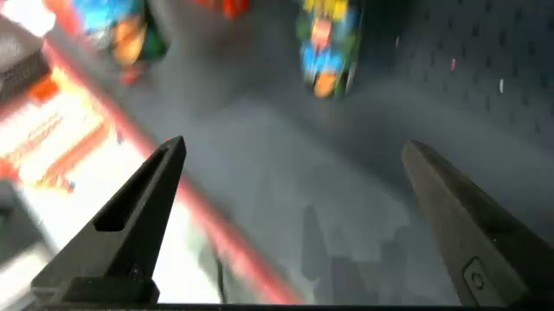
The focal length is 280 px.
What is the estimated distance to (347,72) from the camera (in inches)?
13.48
